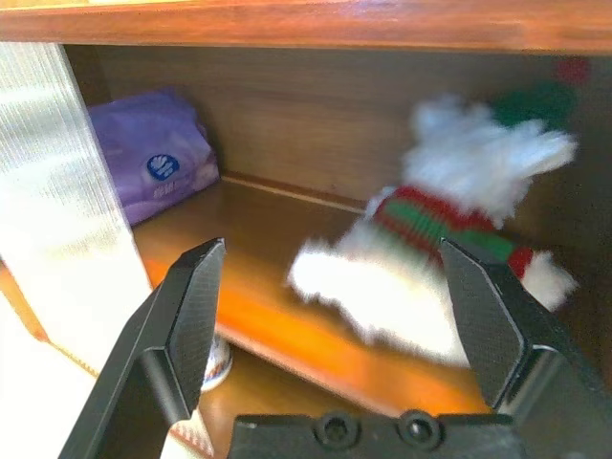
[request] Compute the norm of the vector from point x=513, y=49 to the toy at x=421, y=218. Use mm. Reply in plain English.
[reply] The Euclidean distance from point x=513, y=49 to the toy at x=421, y=218 measures 118 mm.
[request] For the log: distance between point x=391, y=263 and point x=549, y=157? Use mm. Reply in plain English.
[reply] Point x=549, y=157 lies at a distance from point x=391, y=263 of about 87 mm.
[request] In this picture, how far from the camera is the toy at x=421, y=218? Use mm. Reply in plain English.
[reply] The toy at x=421, y=218 sits 194 mm from the camera.
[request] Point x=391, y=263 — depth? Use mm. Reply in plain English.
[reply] The estimated depth of point x=391, y=263 from the camera is 193 mm.
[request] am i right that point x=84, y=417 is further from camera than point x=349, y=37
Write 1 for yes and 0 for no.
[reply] 0
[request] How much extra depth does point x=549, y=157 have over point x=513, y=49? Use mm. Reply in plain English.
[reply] Point x=549, y=157 sits deeper in the scene than point x=513, y=49, by 89 mm.
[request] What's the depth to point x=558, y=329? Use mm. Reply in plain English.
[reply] The picture puts point x=558, y=329 at a depth of 73 mm.
